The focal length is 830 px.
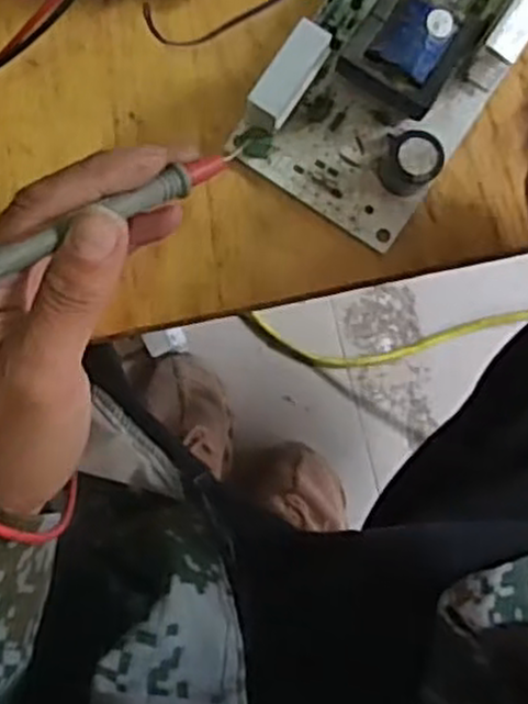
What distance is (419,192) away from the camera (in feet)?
1.191

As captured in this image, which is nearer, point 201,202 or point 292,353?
point 201,202

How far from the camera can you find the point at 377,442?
35.95 inches

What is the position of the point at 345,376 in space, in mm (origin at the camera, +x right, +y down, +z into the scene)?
(84, 22, 914)

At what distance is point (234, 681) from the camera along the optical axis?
0.377 m

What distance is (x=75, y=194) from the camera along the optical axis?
0.282m

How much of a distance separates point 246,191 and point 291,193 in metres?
0.020

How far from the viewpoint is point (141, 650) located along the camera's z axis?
365 mm

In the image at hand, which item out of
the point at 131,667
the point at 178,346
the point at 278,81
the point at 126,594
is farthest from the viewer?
the point at 178,346

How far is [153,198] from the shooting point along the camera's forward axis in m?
0.301

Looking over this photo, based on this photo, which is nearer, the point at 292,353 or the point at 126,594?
the point at 126,594

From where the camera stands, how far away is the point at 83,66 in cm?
36.2

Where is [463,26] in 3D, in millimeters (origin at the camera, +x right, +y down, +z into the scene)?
(81, -131, 327)

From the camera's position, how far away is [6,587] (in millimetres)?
313

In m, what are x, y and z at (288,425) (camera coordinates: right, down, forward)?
(0.023, 0.073, 0.903)

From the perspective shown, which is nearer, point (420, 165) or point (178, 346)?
point (420, 165)

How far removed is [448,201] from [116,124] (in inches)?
5.96

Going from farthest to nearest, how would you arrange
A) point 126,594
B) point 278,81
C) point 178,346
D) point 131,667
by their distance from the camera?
1. point 178,346
2. point 126,594
3. point 131,667
4. point 278,81

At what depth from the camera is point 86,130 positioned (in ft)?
1.186

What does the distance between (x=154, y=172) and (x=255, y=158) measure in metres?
0.081

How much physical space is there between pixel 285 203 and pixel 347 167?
31 millimetres

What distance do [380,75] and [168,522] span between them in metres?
0.234

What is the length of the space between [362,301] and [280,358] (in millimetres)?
109
